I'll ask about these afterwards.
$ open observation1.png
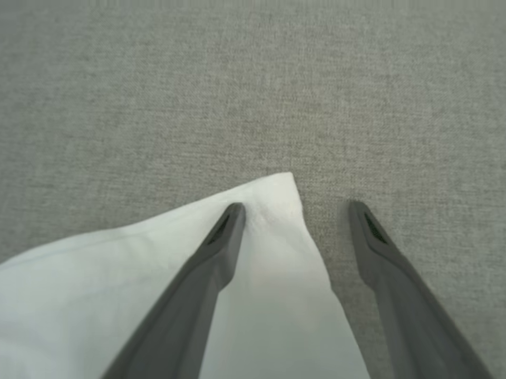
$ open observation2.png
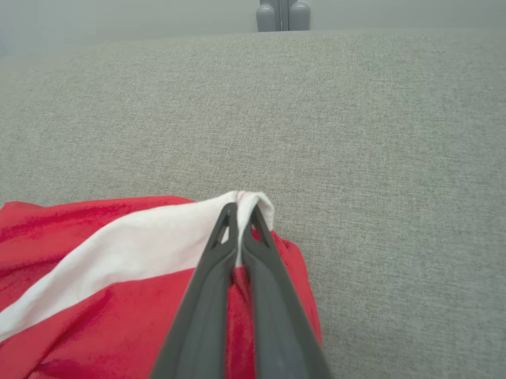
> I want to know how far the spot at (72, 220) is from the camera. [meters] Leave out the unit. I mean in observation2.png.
0.157
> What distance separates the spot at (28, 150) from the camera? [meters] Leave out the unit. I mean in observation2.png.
0.246
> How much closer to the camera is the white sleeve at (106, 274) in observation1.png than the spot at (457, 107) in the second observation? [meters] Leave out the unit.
0.106
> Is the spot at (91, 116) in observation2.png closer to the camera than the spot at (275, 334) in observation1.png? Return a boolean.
false
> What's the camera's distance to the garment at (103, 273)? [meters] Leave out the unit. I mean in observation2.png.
0.132
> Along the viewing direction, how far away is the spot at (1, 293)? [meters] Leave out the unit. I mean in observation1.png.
0.100
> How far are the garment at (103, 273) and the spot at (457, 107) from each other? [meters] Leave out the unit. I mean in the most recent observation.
0.267
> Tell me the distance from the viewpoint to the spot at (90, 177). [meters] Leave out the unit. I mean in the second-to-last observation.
0.107
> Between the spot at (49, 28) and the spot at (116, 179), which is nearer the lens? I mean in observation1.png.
spot at (116, 179)
